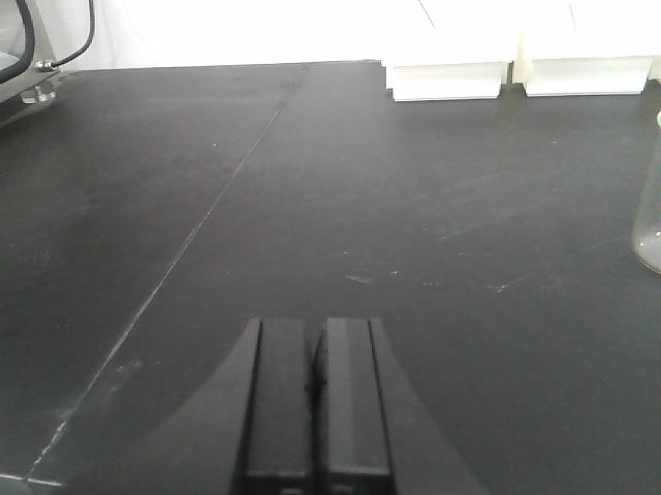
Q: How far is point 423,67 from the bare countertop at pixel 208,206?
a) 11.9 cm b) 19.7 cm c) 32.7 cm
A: c
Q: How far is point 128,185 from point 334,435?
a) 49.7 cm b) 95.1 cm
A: a
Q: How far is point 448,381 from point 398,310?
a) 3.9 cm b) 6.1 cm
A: b
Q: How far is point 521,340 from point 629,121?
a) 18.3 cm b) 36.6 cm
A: b
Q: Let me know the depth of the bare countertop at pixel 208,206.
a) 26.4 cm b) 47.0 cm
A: b
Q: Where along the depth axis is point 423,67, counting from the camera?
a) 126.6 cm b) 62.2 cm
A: b
